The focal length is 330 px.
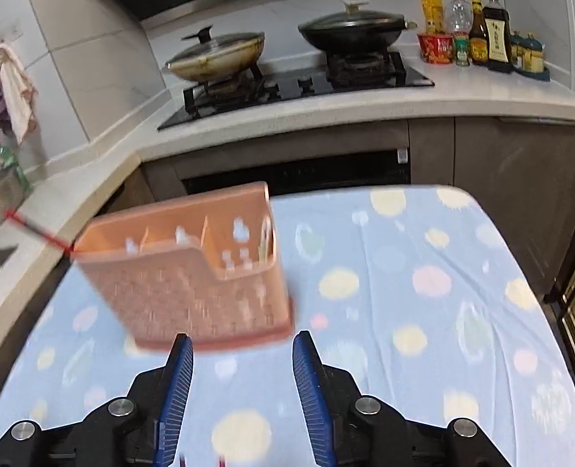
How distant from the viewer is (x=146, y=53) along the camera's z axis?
1.085m

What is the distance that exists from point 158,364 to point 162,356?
1.1 centimetres

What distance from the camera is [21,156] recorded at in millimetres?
805

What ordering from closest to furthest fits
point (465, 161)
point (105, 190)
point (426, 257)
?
point (426, 257)
point (105, 190)
point (465, 161)

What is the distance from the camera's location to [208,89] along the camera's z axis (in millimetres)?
962

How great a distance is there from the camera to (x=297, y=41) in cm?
110.1

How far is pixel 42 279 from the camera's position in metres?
0.458

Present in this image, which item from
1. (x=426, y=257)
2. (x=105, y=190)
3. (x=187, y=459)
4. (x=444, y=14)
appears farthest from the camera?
(x=444, y=14)

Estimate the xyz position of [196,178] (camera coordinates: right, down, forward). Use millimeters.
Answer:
(-234, -146, 841)

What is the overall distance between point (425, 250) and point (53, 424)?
1.585ft

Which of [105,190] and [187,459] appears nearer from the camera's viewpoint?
[187,459]

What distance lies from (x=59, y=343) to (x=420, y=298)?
457 millimetres

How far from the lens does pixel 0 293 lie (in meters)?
0.386

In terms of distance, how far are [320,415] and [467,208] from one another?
44.2 centimetres

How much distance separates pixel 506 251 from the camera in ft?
1.180

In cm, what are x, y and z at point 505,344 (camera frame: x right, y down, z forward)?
(21.8, 10.1, 26.4)

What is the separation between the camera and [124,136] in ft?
3.043

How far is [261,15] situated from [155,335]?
1.168 meters

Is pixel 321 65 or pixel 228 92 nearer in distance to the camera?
pixel 228 92

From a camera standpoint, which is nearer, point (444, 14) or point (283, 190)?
point (283, 190)

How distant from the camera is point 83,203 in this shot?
583 millimetres

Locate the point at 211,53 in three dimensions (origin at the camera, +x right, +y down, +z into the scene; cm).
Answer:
(-18.9, -49.9, 80.9)

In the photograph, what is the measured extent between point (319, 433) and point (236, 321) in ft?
0.772
